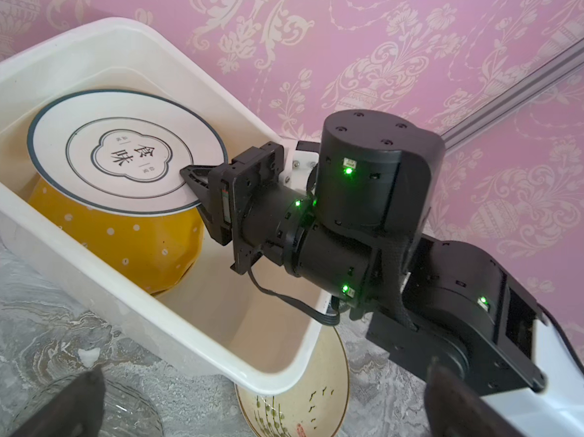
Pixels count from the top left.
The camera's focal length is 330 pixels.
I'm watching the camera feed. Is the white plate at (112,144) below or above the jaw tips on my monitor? above
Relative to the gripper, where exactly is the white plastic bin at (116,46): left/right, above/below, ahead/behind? 15.3 cm to the left, 6.4 cm up, 32.2 cm forward
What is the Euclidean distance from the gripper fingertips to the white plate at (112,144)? 29.7 cm
